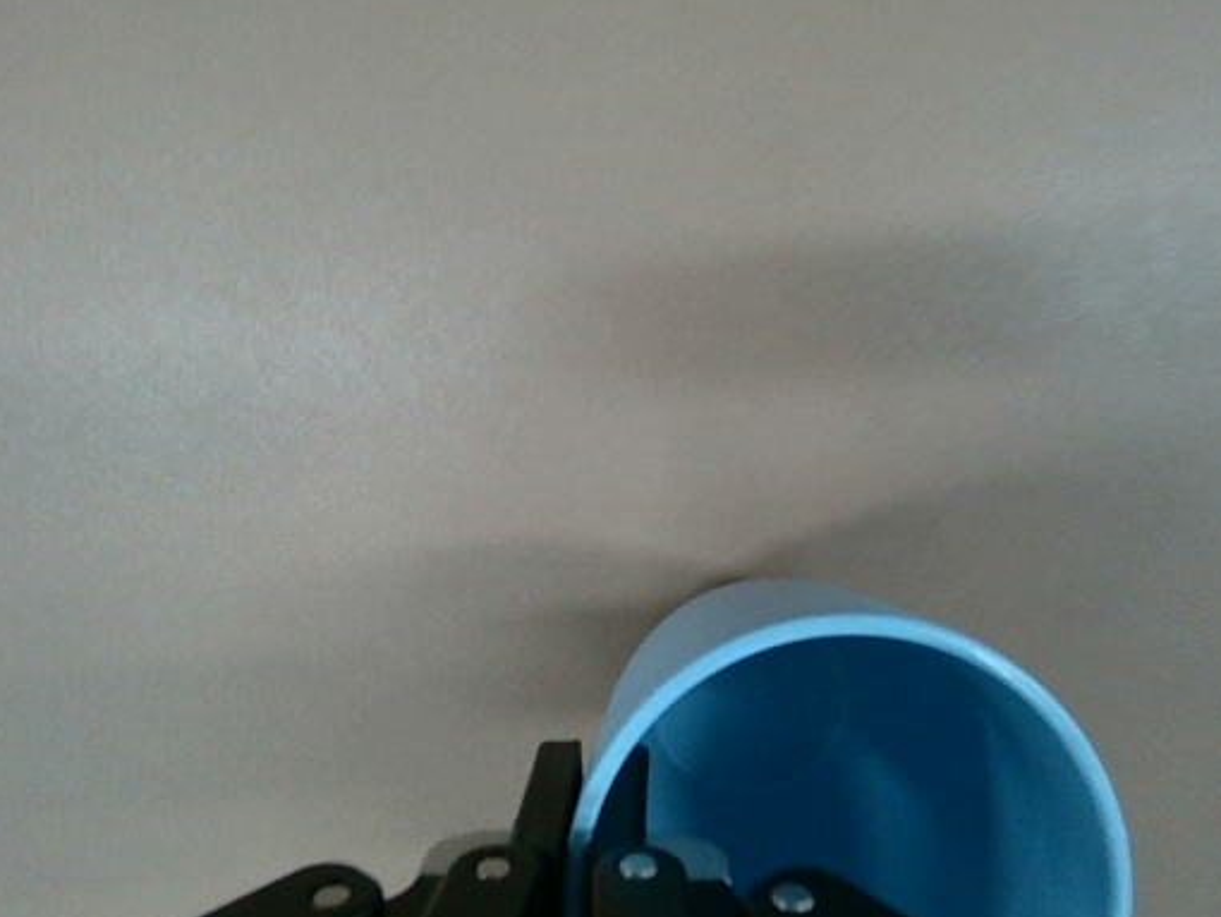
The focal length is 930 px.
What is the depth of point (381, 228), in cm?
21.3
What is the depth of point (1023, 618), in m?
0.229
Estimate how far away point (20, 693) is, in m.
0.227
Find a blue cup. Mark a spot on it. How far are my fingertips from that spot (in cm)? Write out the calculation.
Where the fingertips would meet: pixel (588, 835), depth ≈ 16.4 cm
Blue cup: pixel (822, 726), depth ≈ 22.2 cm
Forward = object depth - fingertip depth = 22.2 - 16.4 = 5.8 cm
Right of the fingertips ≈ 5.2 cm
Down from the fingertips ≈ -0.4 cm
Distance = √(forward² + right² + down²) = √(5.8² + 5.2² + (-0.4)²) = 7.8 cm
